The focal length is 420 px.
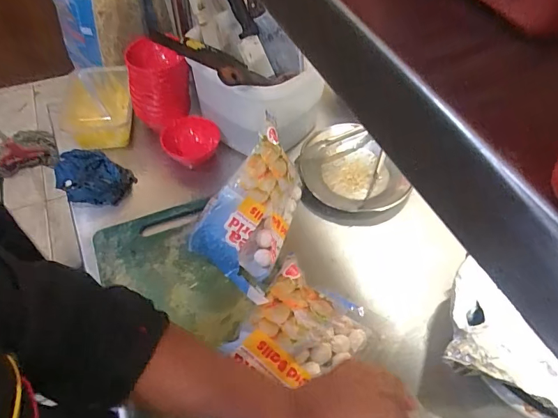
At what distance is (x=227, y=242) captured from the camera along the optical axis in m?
0.605

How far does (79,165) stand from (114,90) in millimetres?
196

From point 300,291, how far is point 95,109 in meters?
0.495

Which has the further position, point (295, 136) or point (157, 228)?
point (295, 136)

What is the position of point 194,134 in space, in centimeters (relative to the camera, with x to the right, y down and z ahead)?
(-15.3, -13.6, 75.6)

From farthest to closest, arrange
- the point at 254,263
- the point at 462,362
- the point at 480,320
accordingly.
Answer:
1. the point at 254,263
2. the point at 480,320
3. the point at 462,362

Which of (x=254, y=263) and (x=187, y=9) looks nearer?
(x=254, y=263)

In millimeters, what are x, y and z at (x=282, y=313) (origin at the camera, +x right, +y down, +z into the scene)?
(5, 135, 539)

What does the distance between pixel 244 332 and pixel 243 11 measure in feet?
1.799

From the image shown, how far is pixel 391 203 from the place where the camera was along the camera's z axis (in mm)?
692

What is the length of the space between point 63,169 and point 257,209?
14.17 inches

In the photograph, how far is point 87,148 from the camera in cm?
74.3

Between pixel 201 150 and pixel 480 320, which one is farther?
pixel 201 150

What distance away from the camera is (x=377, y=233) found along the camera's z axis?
700mm

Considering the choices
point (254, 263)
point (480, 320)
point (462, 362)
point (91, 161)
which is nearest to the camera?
point (462, 362)

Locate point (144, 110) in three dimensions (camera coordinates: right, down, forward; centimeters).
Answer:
(-23.8, -17.5, 73.7)

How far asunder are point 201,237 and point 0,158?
1.659 m

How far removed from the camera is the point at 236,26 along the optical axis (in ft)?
2.382

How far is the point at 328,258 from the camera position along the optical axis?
66.7 cm

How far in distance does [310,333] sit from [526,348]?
0.847ft

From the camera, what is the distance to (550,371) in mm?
480

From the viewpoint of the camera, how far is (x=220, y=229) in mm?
610

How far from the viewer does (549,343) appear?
0.167 metres
